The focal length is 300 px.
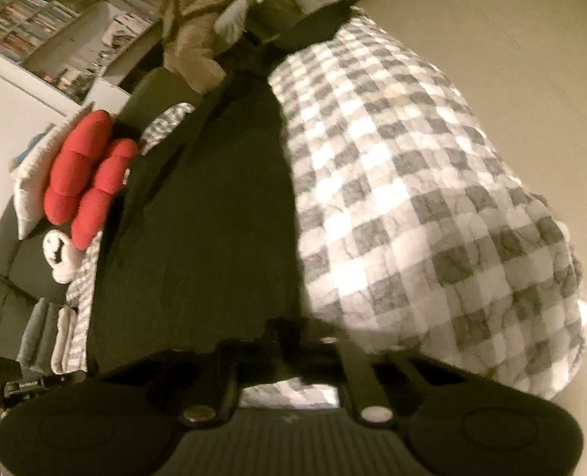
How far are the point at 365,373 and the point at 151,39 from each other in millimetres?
1808

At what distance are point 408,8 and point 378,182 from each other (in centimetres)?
136.1

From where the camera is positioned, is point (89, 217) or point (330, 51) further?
point (89, 217)

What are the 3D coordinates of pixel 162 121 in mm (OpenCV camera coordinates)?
(-364, -331, 746)

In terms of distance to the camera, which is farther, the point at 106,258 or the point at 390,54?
the point at 106,258

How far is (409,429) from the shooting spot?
0.047 m

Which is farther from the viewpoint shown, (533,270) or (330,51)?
(330,51)

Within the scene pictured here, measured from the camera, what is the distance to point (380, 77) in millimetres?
203

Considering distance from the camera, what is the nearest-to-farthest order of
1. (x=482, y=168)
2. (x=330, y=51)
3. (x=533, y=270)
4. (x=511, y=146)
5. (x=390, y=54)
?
(x=533, y=270) < (x=482, y=168) < (x=390, y=54) < (x=330, y=51) < (x=511, y=146)

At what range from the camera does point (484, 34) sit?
0.648 m

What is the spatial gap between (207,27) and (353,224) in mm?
1281

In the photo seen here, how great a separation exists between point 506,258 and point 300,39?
0.349 meters

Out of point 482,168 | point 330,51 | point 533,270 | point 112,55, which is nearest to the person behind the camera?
point 533,270

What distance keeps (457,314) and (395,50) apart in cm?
23.8

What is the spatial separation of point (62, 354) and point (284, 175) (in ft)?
2.377

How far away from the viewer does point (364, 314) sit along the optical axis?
5.18 inches

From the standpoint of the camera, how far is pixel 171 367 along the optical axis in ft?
0.237

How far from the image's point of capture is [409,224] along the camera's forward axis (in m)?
0.134

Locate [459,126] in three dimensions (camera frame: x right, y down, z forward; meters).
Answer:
(0.107, -0.074, 0.165)

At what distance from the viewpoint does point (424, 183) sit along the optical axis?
0.461ft

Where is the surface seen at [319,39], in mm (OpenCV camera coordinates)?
(30, -234, 298)

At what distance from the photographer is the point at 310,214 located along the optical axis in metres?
0.174

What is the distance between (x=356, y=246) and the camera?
0.477ft
